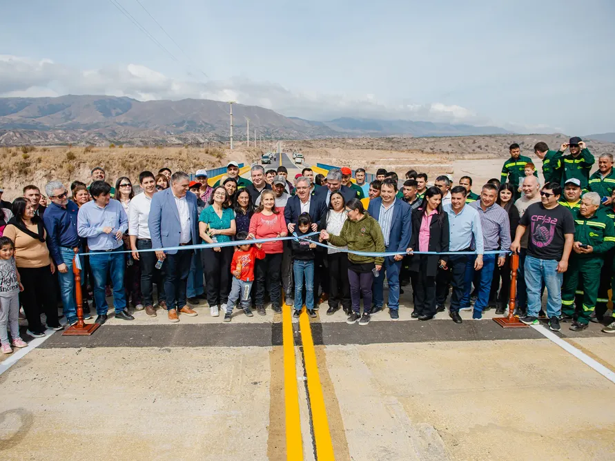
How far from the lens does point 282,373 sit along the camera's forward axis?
4320 mm

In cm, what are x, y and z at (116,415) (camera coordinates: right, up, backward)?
(-174, -169, -359)

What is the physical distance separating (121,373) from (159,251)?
1.93 metres

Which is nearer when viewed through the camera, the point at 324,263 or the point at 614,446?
the point at 614,446

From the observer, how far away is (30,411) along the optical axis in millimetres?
3644

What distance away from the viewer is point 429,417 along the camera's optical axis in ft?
11.8

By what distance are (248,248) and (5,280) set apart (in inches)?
119

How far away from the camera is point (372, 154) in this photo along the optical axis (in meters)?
67.0

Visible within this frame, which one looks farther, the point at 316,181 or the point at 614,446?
the point at 316,181

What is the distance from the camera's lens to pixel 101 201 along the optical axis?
559 centimetres

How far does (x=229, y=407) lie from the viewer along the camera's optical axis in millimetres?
3711

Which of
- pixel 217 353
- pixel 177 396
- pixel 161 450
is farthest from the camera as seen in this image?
pixel 217 353

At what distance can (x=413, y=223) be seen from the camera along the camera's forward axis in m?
6.05

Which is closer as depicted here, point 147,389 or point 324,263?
point 147,389

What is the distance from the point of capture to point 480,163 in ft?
203

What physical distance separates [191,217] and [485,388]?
443 centimetres

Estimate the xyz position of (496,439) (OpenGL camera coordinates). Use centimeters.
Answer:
(158, -175, -334)

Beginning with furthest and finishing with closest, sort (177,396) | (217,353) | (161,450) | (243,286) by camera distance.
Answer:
(243,286) → (217,353) → (177,396) → (161,450)

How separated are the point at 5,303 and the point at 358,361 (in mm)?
4342

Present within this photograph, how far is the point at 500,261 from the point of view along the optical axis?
236 inches

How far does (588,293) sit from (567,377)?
1897 millimetres

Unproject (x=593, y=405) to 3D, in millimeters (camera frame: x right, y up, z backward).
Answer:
(2735, -1675, -3836)

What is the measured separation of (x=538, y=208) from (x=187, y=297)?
558 cm
